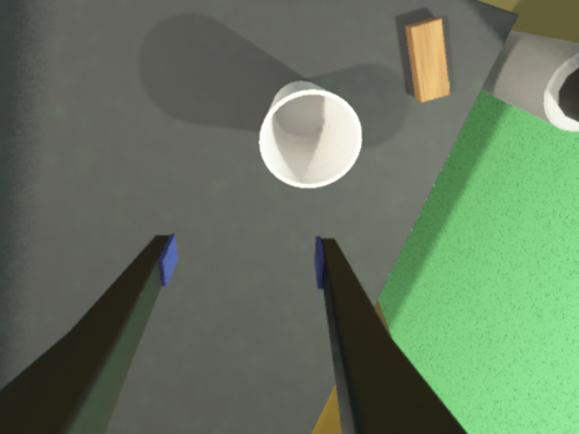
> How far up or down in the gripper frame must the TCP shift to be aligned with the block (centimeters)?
0.8 up
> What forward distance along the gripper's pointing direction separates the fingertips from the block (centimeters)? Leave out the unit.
36.3
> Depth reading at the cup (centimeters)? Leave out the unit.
50.7
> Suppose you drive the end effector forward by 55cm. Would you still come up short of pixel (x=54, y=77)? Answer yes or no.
No
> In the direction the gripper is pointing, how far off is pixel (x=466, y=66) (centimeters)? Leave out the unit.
38.5
